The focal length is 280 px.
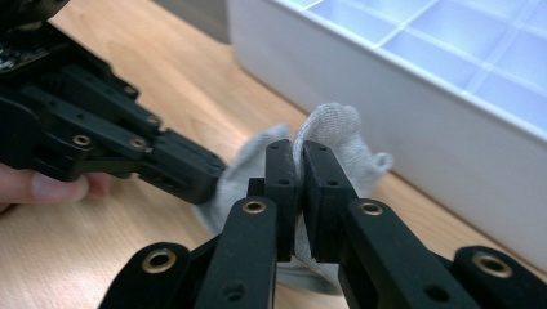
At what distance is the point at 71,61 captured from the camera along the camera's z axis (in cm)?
13.6

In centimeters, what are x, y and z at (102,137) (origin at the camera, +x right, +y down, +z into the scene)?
(-6.9, -0.7, 11.3)

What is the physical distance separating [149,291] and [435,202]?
0.616 feet

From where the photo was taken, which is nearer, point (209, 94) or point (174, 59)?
point (209, 94)

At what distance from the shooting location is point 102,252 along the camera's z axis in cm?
15.1

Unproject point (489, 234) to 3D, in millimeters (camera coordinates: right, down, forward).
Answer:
(131, 49, 169)

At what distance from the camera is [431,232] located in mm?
172

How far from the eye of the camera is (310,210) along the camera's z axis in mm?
84

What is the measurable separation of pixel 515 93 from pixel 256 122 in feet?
0.784

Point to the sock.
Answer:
(336, 126)

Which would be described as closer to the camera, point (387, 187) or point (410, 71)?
point (410, 71)

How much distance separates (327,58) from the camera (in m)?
0.171

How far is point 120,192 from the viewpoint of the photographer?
0.172m

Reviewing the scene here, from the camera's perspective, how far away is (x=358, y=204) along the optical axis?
0.233 ft

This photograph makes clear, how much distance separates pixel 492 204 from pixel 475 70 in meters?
0.174

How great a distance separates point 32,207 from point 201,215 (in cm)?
10.3

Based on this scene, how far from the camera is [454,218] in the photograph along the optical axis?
17.9 cm

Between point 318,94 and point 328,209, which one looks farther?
point 318,94
